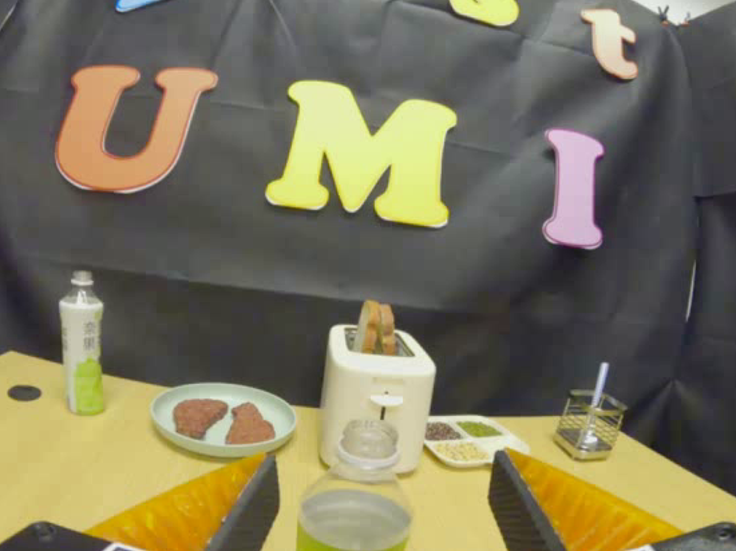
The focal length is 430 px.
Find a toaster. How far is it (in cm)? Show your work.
Pixel: (378, 385)
Endpoints: (323, 393), (429, 405)
Size in the image = √((429 - 323)² + (405 - 393)²) = 107 px
Actual size ≈ 12.1 cm
Distance = focal length · actual size / size in the image = 430 · 12.1 / 107 = 48.6 cm
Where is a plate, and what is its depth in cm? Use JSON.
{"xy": [229, 392], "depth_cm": 62.6}
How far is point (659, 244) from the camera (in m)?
0.923
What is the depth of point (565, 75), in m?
0.854
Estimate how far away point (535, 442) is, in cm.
64.1
